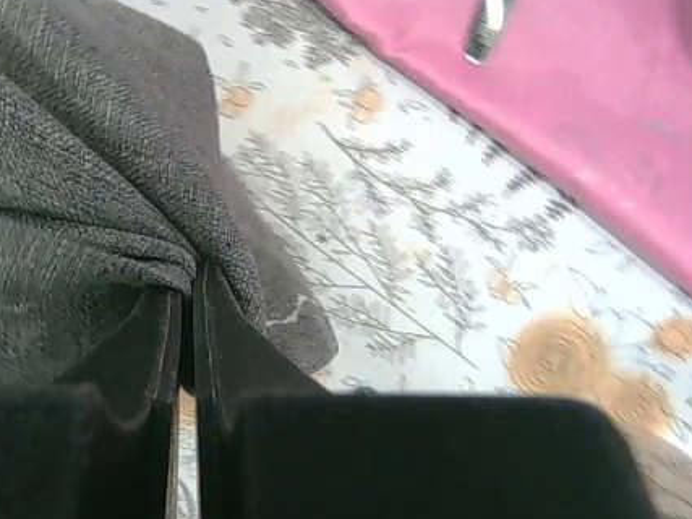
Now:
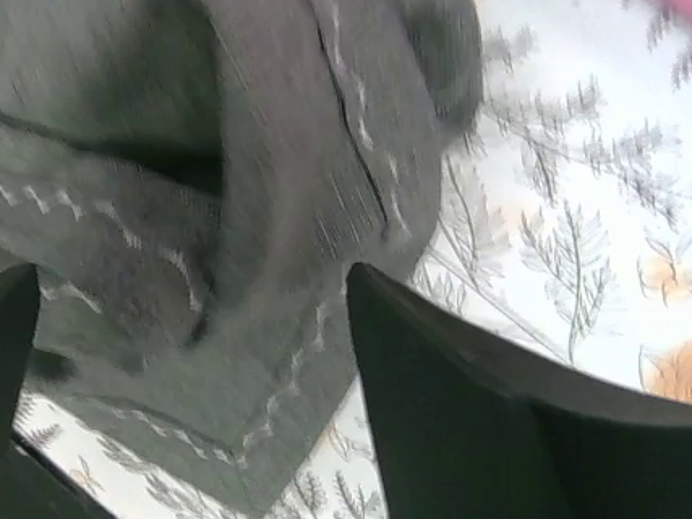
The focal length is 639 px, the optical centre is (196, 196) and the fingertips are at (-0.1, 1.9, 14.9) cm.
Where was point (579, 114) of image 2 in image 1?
[440, 188]
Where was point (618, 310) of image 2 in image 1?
[481, 310]
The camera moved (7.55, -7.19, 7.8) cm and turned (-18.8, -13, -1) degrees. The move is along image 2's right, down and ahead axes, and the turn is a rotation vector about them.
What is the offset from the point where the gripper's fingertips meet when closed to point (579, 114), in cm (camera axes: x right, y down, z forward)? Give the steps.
Match in image 1: (440, 188)
Lens distortion: small
With the camera's turn undone = (440, 188) rotated by (18.8, 13, 1) degrees = (652, -41)
Disparity in y = -41 − 114 = -155 px
Pixels from centre = -41 − 196 = -237 px
Depth = (focal length × move down − pixels from centre × move ahead) ÷ disparity = (639 × (-7.19) − (-237) × 7.8) ÷ (-155) = (-4594.41 − (-1848.6)) ÷ (-155) = -2745.81 ÷ (-155) = 17.7 cm
Right of the camera = (x − centre x) × depth ÷ focal length = (579 − 196) × 17.7 ÷ 639 = 10.6 cm
Down from the camera = (y − centre y) × depth ÷ focal length = (114 − 196) × 17.7 ÷ 639 = -2.3 cm
From the fingertips = (right, down, depth) − fingertips = (10.6, -2.3, 17.7) − (-0.1, 1.9, 14.9) = (10.7, -4.2, 2.8) cm
Would closing now pinch that exact spot? no
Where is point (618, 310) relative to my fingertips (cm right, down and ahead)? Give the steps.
Match in image 1: (481, 310)
Lens distortion: small
With the camera's turn undone = (481, 310) rotated by (18.8, 13, 1) degrees = (676, 106)
Disparity in y = 106 − 310 = -204 px
Pixels from centre = 106 − 196 = -90 px
Depth = (focal length × move down − pixels from centre × move ahead) ÷ disparity = (639 × (-7.19) − (-90) × 7.8) ÷ (-204) = (-4594.41 − (-702)) ÷ (-204) = -3892.41 ÷ (-204) = 19.1 cm
Right of the camera ≈ 12.8 cm
Down from the camera ≈ 3.4 cm
From the fingertips = (right, down, depth) − fingertips = (12.8, 3.4, 19.1) − (-0.1, 1.9, 14.9) = (12.9, 1.5, 4.2) cm
Would closing now pinch that exact spot? no
